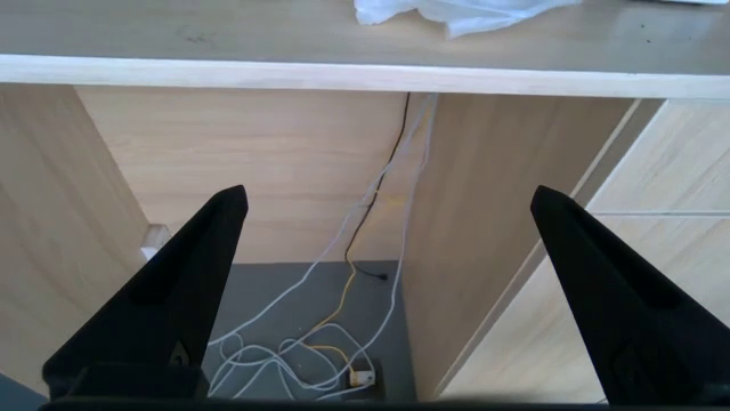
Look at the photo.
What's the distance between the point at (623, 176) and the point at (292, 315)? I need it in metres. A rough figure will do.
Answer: Around 0.92 m
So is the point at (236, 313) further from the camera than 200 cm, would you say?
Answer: No
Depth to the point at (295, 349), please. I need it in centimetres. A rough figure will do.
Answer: Around 104 cm
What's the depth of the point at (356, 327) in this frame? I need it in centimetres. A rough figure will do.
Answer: Around 108 cm
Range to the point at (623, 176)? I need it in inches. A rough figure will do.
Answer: Around 14 in
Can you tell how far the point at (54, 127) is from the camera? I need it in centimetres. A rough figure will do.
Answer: Around 68 cm
